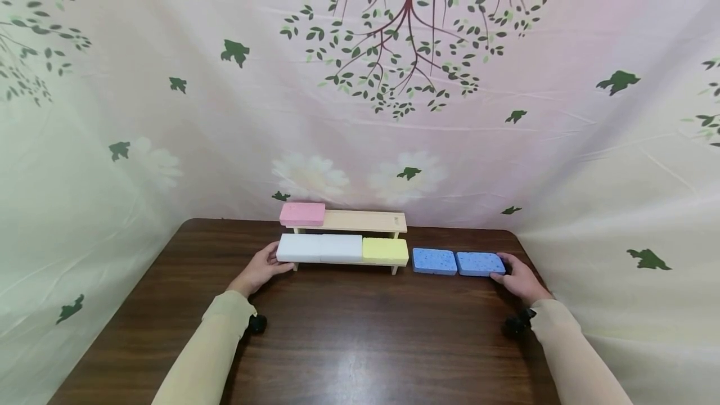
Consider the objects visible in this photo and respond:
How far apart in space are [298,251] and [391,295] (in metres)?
0.248

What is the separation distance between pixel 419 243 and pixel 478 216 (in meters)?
0.193

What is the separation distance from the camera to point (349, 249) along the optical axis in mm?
622

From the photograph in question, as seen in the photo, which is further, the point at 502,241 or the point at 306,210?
the point at 502,241

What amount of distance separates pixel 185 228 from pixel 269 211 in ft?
0.925

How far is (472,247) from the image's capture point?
74.7 centimetres

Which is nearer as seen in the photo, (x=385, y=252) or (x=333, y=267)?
(x=385, y=252)

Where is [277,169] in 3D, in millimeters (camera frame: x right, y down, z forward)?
(-182, -86, 603)

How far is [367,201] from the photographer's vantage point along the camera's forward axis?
0.667 metres

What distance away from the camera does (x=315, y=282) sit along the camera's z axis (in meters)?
0.638

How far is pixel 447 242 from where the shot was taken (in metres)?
0.756

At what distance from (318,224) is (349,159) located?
0.641 feet

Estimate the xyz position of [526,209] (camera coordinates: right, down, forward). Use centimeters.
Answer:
(46.4, 2.3, 70.6)

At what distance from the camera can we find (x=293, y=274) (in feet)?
2.174

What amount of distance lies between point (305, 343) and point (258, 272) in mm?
189

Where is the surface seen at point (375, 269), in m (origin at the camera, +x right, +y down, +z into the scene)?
(0.052, 0.197, 0.686)

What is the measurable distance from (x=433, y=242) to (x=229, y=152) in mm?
589

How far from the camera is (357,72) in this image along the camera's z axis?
1.331ft

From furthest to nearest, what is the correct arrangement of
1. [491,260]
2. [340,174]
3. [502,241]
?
[502,241], [491,260], [340,174]

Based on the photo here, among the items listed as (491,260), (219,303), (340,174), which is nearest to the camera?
(219,303)

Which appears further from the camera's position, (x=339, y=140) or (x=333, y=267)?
(x=333, y=267)

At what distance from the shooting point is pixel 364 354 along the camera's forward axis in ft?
1.687

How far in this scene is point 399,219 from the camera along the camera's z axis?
0.655 metres
